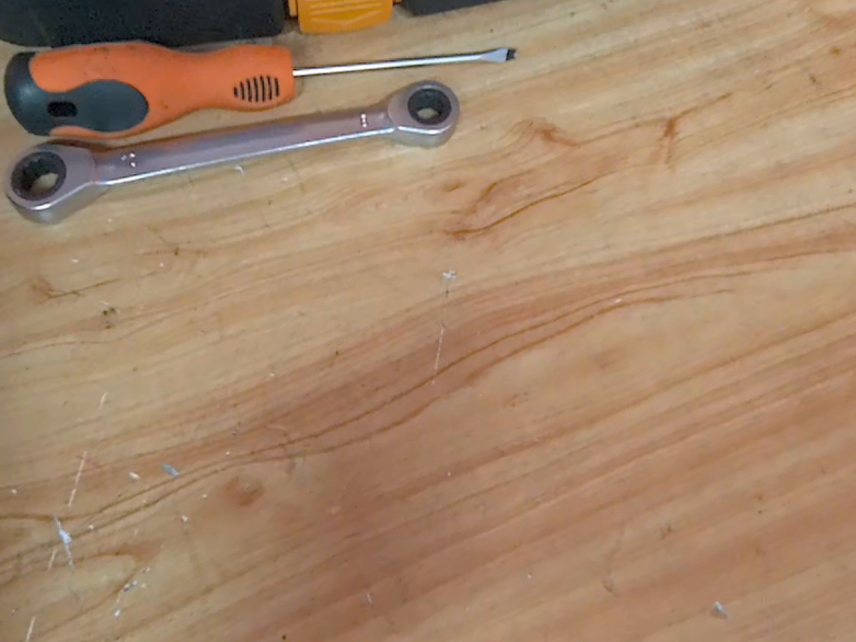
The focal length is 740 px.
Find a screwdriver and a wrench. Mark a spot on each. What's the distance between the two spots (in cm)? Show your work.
Screwdriver: at (106, 91), depth ≈ 21.5 cm
Wrench: at (62, 178), depth ≈ 22.2 cm
Difference in the image plane ≈ 2.7 cm
Depth difference = 22.2 − 21.5 = 0.7 cm
Straight-line distance = √(difference in the image plane² + depth difference²) = √(2.7² + 0.7²) = 2.8 cm
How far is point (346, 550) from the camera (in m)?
0.193
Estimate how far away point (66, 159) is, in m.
0.221
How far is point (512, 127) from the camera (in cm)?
23.8
